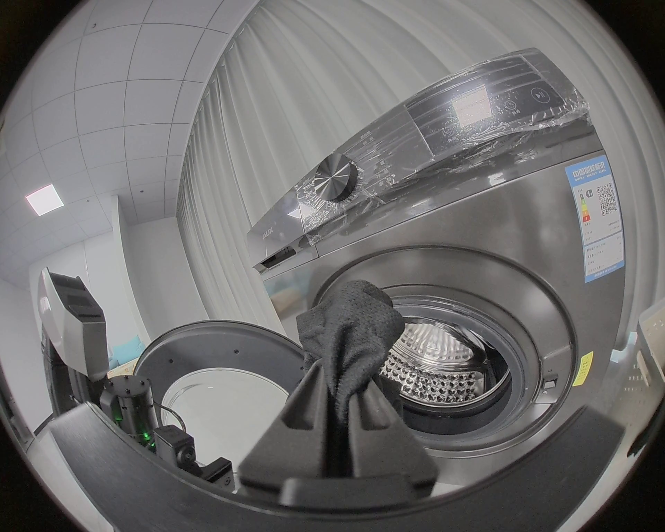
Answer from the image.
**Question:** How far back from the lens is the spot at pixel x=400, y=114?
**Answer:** 155 millimeters

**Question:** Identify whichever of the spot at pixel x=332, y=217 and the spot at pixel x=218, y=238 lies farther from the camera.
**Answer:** The spot at pixel x=218, y=238

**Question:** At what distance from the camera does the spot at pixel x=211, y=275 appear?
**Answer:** 2146 millimeters

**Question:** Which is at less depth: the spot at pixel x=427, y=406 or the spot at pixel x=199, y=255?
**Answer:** The spot at pixel x=427, y=406

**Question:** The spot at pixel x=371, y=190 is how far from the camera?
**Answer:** 191 millimeters

